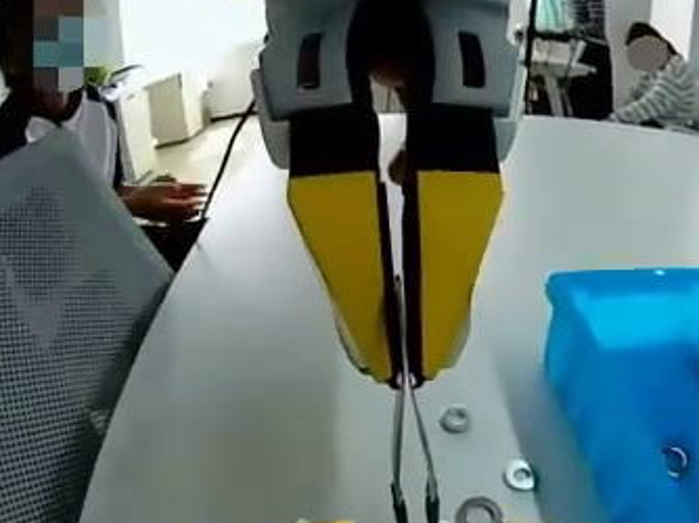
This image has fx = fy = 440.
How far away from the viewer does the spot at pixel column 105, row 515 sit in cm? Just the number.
16.5
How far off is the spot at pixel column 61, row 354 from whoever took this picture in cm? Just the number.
23.7
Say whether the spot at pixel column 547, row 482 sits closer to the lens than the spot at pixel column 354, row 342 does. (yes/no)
no
